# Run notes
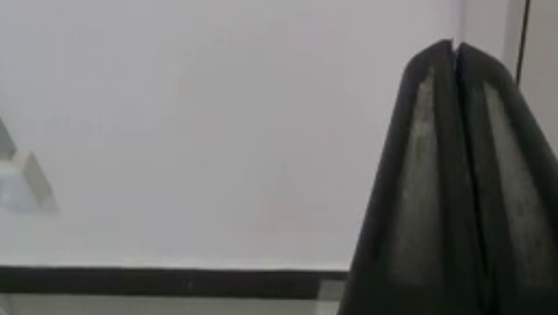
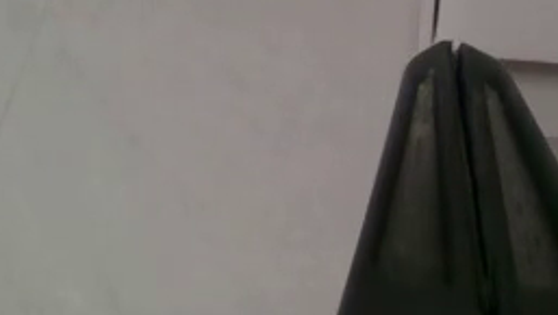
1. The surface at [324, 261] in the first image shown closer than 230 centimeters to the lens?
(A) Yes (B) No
A
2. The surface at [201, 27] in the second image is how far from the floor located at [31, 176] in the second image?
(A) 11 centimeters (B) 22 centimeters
B
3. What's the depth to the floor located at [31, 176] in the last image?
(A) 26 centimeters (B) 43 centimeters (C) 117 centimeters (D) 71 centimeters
D
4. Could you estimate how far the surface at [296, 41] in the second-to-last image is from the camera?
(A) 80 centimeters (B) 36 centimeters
A
